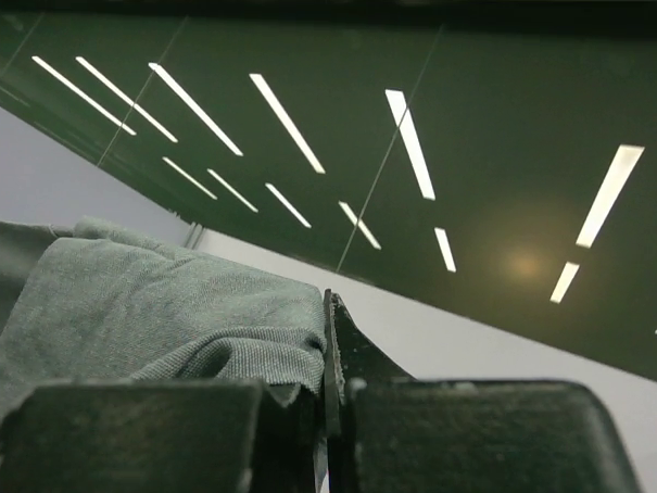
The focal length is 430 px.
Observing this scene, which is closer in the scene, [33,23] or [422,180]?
[422,180]

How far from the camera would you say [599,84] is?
0.730 m

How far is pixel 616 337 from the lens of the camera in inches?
27.43

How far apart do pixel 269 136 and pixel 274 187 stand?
0.136 metres

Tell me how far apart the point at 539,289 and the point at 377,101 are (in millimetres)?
514

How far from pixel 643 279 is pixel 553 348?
7.16 inches

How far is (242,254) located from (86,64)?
1.021 m

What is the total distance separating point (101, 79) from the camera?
1.457 m

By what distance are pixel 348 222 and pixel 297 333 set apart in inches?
33.64

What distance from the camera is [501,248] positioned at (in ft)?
2.589

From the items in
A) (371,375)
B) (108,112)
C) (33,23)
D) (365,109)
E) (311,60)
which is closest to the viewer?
(371,375)

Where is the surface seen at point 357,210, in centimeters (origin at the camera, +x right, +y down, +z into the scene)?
(6.5, -8.1, 94.3)

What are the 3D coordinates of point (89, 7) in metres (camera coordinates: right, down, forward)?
(-0.878, -0.880, 1.539)

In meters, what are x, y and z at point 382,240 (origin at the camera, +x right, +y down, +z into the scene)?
(0.116, -0.013, 0.906)

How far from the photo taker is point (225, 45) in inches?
46.66

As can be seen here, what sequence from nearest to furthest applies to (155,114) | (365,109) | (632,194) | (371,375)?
(371,375)
(632,194)
(365,109)
(155,114)

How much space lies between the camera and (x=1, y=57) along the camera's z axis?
181.3 cm

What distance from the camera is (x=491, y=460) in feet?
0.101

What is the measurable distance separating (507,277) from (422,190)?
236mm

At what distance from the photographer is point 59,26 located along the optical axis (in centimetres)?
164.3

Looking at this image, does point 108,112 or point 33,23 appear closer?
point 108,112

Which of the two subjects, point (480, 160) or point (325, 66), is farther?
point (325, 66)

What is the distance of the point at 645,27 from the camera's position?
71.0cm
